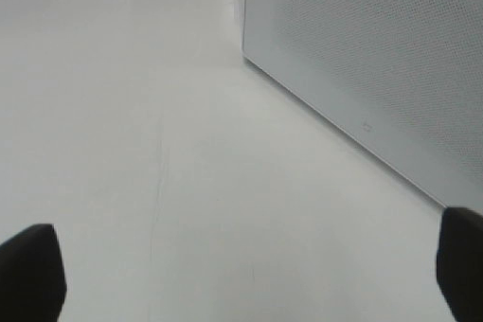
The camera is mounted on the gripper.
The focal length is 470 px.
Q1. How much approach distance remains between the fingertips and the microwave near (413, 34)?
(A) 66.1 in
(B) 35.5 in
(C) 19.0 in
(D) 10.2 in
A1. (D) 10.2 in

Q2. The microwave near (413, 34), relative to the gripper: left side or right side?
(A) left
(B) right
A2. (B) right

